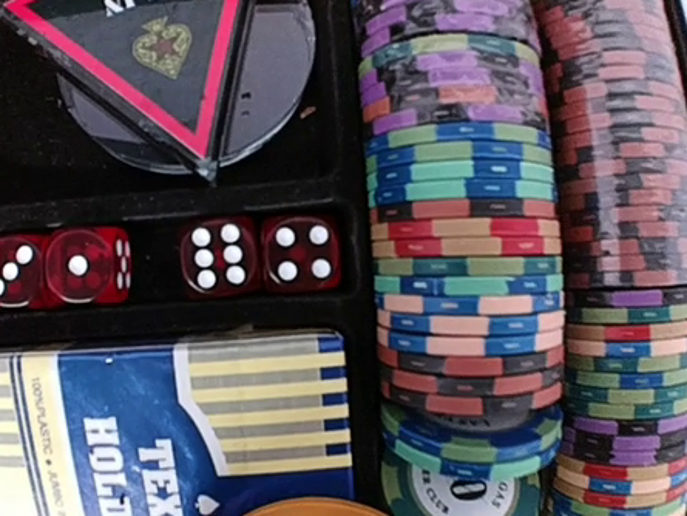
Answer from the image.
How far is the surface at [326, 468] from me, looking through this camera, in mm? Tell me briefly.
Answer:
The distance from the camera to the surface at [326, 468] is 97 millimetres.
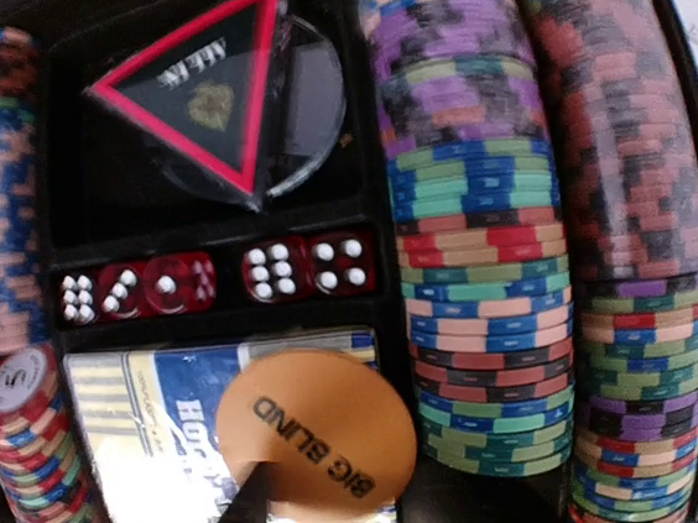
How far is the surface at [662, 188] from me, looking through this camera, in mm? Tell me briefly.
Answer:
The distance from the camera to the surface at [662, 188] is 73 millimetres.
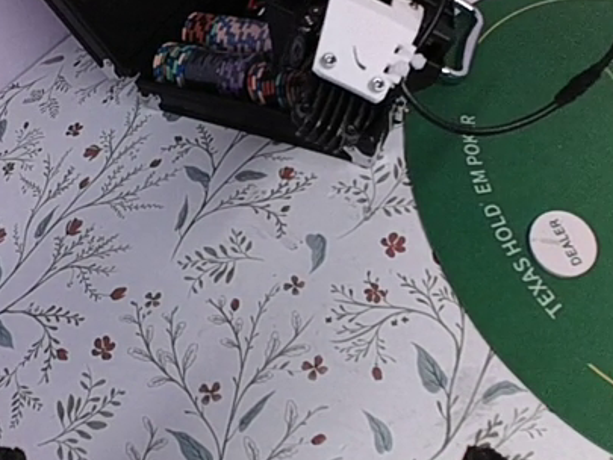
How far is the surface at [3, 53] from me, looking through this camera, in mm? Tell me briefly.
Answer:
The distance from the camera to the surface at [3, 53] is 452 millimetres.
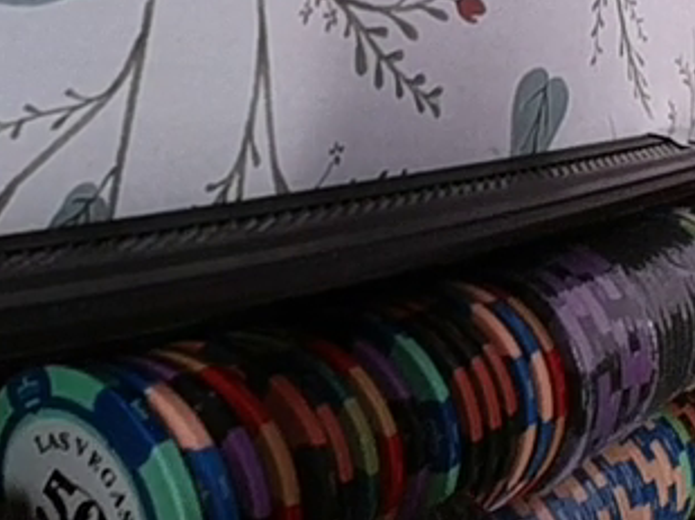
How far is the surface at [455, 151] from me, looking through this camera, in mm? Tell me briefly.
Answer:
The distance from the camera to the surface at [455, 151] is 145 millimetres.
